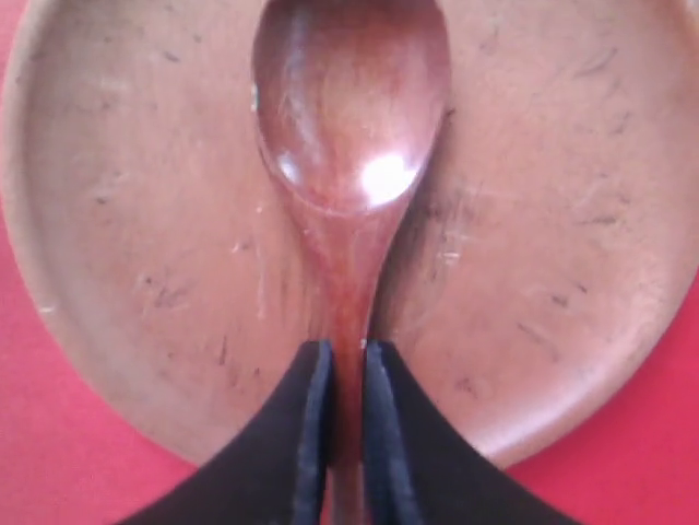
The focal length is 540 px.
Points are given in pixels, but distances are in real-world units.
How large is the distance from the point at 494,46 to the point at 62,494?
144mm

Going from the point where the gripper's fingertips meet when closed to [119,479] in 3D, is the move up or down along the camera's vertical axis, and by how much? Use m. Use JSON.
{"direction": "down", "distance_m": 0.027}

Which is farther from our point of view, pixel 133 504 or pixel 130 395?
pixel 133 504

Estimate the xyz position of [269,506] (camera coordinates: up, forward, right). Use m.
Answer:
(-0.030, 0.061, -0.009)

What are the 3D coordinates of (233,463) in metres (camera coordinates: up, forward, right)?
(-0.030, 0.073, -0.015)

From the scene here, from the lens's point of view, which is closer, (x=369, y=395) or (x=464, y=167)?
(x=369, y=395)

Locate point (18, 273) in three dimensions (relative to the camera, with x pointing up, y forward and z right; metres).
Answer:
(-0.008, 0.120, -0.073)

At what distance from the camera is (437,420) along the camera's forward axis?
0.281 feet

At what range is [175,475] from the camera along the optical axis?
133mm

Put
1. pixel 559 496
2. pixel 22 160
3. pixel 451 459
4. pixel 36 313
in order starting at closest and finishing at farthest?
pixel 451 459, pixel 22 160, pixel 36 313, pixel 559 496

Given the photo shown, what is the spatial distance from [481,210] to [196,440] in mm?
80

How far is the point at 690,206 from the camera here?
12.0 cm

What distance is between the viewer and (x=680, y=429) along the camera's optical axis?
5.84 inches

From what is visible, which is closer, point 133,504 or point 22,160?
point 22,160

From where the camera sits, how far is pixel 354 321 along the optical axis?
0.360 ft

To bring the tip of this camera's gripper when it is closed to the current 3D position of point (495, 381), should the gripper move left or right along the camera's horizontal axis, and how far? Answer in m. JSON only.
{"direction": "right", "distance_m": 0.034}

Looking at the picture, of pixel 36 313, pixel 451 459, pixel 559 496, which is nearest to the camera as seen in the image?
pixel 451 459

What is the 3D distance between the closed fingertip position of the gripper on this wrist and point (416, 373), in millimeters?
16

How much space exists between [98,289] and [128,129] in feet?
0.108

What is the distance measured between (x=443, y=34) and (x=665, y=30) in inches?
1.86

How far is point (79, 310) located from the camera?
109 mm

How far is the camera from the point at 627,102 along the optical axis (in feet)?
0.387

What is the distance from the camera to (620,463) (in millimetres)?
148

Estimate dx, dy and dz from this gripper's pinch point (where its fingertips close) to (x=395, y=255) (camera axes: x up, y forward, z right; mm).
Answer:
(28, 1, 9)

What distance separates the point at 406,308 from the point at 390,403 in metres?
0.037

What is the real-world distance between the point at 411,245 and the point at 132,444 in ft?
0.269

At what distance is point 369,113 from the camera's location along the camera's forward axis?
0.358 ft
